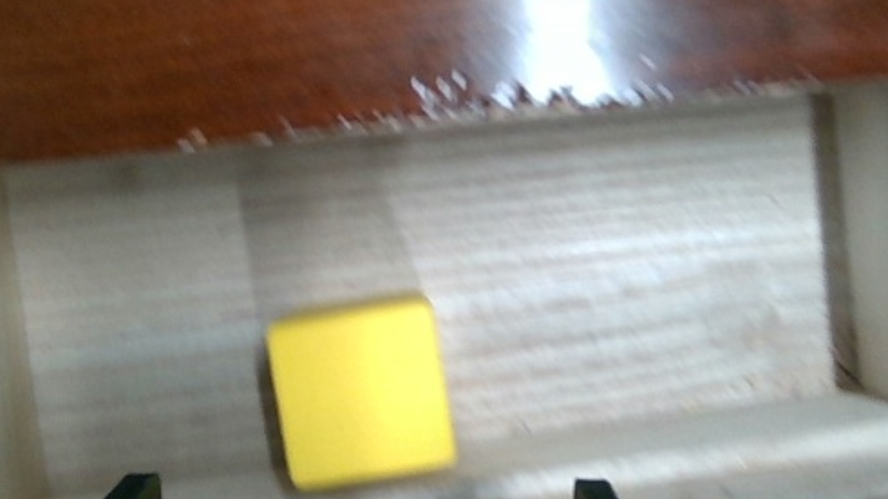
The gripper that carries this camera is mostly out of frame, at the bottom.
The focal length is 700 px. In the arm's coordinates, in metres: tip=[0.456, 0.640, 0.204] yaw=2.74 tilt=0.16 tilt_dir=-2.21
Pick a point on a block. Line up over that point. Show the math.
Block: at (357, 369)
Going straight down, the gripper lands at: (377, 449)
Error right in the picture ≈ -0.006 m
Error up in the picture ≈ 0.024 m
Picture right, in the arm's axes = (cos(yaw), sin(yaw)) = (cos(2.74), sin(2.74)) = (-0.920, 0.391)
Picture up, in the arm's axes = (-sin(yaw), cos(yaw)) = (-0.391, -0.920)
Move = error right × picture right + error up × picture up = -0.006 × (-0.920, 0.391) + 0.024 × (-0.391, -0.920) = (-0.004, -0.024) m
Goal = tip + move = (0.456, 0.640) + (-0.004, -0.024) = (0.452, 0.616) m
Length of the move = √((-0.004)² + (-0.024)²) = 0.024 m
Lined up already (within 0.02 m)? 0.024 ≥ 0.02, so no
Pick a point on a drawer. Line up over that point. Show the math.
Drawer: at (715, 306)
Going straight down, the gripper lands at: (377, 449)
Error right in the picture ≈ 0.124 m
Error up in the picture ≈ 0.038 m
Picture right, in the arm's axes = (cos(yaw), sin(yaw)) = (cos(2.74), sin(2.74)) = (-0.920, 0.391)
Picture up, in the arm's axes = (-sin(yaw), cos(yaw)) = (-0.391, -0.920)
Move = error right × picture right + error up × picture up = 0.124 × (-0.920, 0.391) + 0.038 × (-0.391, -0.920) = (-0.129, 0.014) m
Goal = tip + move = (0.456, 0.640) + (-0.129, 0.014) = (0.327, 0.654) m
Length of the move = √((-0.129)² + 0.014²) = 0.130 m
Lined up already (within 0.02 m)? 0.130 ≥ 0.02, so no
